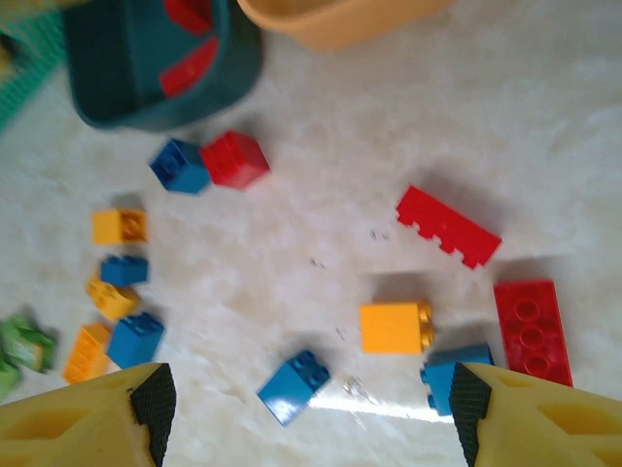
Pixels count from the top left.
(1) How far do I shift left or right to line up with the yellow square brick at (394, 326)?
A. left 5.2 centimeters B. right 5.2 centimeters
Solution: B. right 5.2 centimeters
(2) Is the gripper going to be short of the yellow square brick at (394, 326) even after moving 9 centimeters in the direction it points?
A. Yes B. No
Solution: A. Yes
(3) For alignment with the long red toothed brick at (449, 226), is a rightward move of the end effector required?
A. No B. Yes
Solution: B. Yes
(4) What's the range from the camera to the flat red plate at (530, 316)?
A. 22.0 centimeters B. 44.0 centimeters
Solution: A. 22.0 centimeters
(5) How far is the long red toothed brick at (449, 226) beyond where the jaws currently end, along the gripper axis?
A. 9.5 centimeters B. 14.0 centimeters
Solution: B. 14.0 centimeters
(6) Before grasping the flat red plate, does the gripper need to go left?
A. No B. Yes
Solution: A. No
